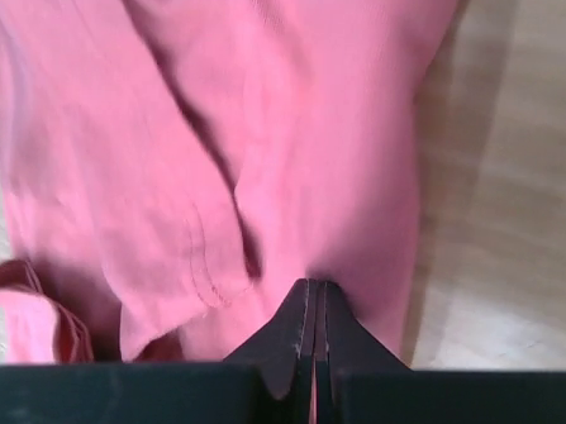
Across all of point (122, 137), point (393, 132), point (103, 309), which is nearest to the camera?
point (393, 132)

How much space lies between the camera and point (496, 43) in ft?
0.413

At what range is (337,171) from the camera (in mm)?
142

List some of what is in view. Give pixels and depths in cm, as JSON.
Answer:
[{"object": "shirt", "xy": [299, 87], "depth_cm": 15.2}]

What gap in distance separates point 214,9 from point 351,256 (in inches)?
3.64

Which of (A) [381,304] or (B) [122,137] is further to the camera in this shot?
(B) [122,137]

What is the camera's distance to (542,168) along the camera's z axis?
12.8 cm

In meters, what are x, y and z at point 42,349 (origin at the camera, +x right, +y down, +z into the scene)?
(-0.123, 0.071, 0.262)

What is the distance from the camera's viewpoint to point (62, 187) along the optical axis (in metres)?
0.241

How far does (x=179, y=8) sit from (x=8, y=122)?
128 millimetres

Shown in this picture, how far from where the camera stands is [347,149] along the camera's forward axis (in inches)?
5.46

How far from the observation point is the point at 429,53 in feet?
0.435

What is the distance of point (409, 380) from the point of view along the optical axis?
0.033 meters

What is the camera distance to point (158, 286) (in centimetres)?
19.3

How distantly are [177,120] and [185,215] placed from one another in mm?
34

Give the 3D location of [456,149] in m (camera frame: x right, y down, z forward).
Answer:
(0.050, -0.018, 0.140)

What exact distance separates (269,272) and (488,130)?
87mm

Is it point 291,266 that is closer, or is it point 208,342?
point 291,266
